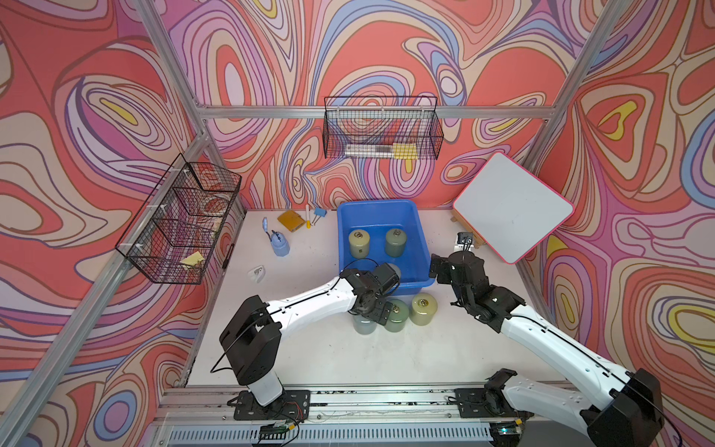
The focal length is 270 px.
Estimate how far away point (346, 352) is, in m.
0.84
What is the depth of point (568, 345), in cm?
46.4
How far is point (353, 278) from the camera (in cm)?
60.4
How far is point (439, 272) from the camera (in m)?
0.71
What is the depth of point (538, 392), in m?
0.56
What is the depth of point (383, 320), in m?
0.75
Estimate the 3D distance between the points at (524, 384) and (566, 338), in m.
0.21
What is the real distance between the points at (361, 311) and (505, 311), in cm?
33.0
